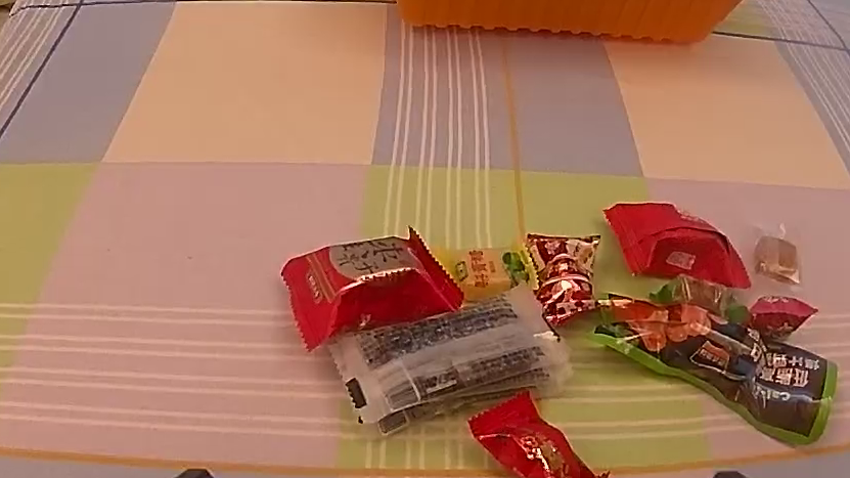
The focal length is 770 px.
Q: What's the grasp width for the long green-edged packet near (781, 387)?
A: 0.031 m.
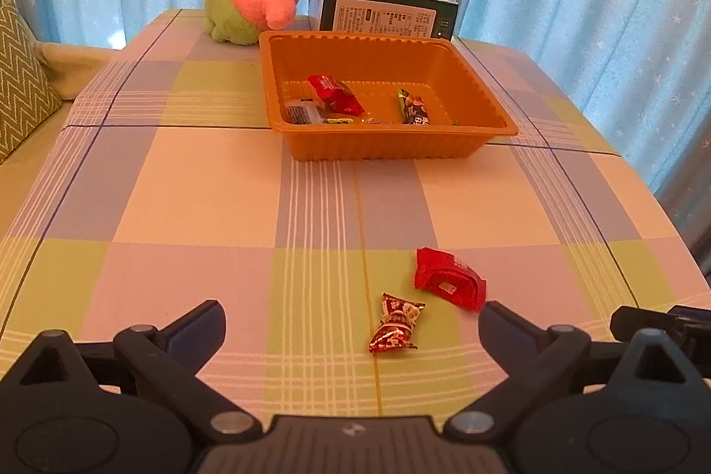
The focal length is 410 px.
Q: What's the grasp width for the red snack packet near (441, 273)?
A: 0.033 m.
